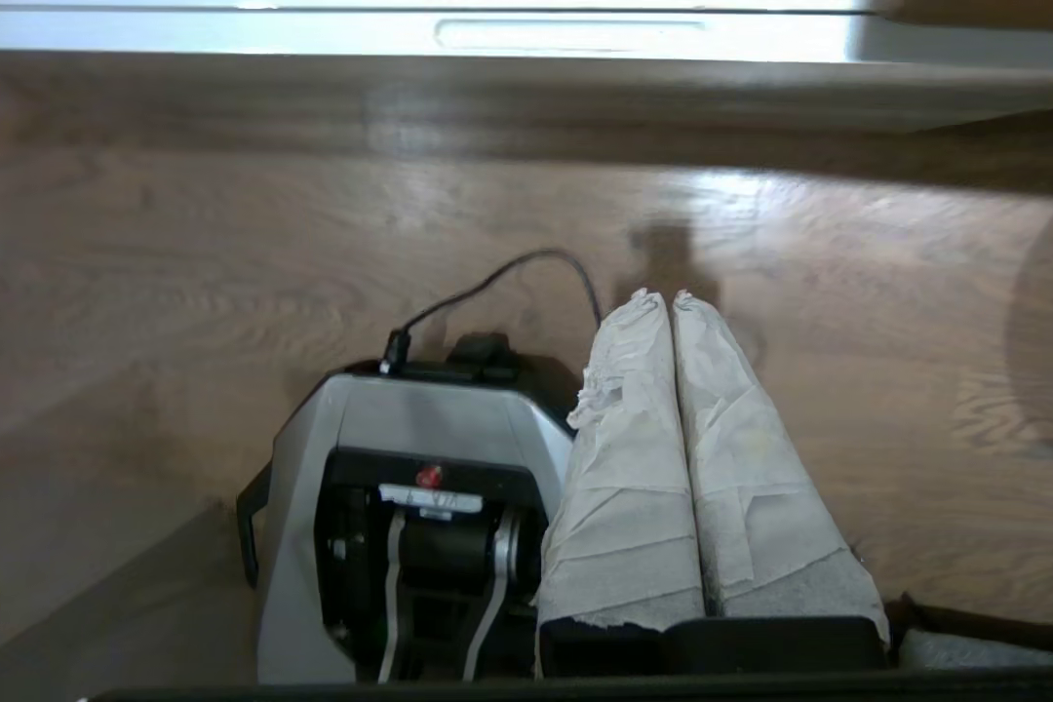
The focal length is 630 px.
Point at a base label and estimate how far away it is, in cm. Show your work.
Position in the image: (435, 499)
Endpoints: (379, 492), (483, 505)
Size in pixels = sqrt((483 - 379)^2 + (505 - 492)^2) = 105 px
Actual size: about 13.3 cm
Distance from the camera = focal length * actual size / size in pixels = 630 * 13.3 / 105 = 79.8 cm
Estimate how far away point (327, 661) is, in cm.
80.7
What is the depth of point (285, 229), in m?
0.97
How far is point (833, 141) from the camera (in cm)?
81.1
